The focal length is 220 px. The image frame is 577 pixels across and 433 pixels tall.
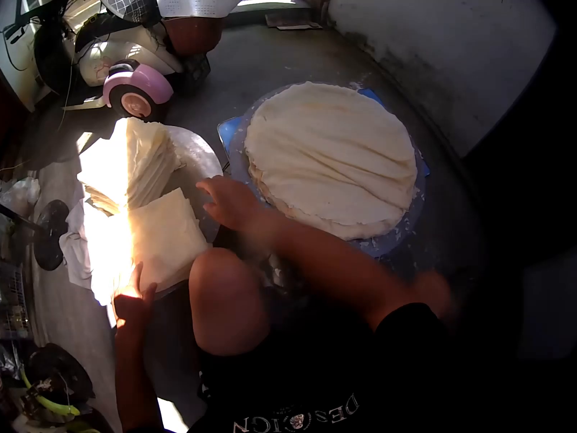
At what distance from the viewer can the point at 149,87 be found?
697mm

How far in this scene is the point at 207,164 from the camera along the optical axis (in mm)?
623

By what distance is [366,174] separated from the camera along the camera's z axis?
0.560m

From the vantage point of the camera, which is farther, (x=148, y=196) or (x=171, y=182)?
(x=171, y=182)

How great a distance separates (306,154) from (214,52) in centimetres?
147.8

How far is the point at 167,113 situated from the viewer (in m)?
1.035

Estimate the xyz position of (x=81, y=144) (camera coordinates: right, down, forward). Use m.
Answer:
(-1.324, -0.451, 0.896)

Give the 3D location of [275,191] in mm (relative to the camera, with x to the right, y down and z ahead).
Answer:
(-30, -60, 527)

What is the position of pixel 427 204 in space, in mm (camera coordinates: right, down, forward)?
(719, -50, 978)

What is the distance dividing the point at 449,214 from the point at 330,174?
2.910 ft

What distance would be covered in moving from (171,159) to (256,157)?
0.248 metres

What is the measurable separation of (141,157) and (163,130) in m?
0.087

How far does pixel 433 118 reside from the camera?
1.214 m

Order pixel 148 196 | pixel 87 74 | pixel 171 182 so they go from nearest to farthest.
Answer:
pixel 148 196
pixel 171 182
pixel 87 74

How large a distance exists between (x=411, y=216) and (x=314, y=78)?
1159 millimetres

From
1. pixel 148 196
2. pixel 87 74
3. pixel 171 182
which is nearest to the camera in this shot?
pixel 148 196

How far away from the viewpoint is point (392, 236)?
0.562 metres

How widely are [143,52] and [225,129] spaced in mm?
713

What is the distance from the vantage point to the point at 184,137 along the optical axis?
0.640 metres

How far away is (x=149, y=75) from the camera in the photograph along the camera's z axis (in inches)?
26.55

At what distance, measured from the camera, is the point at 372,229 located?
1.727 ft
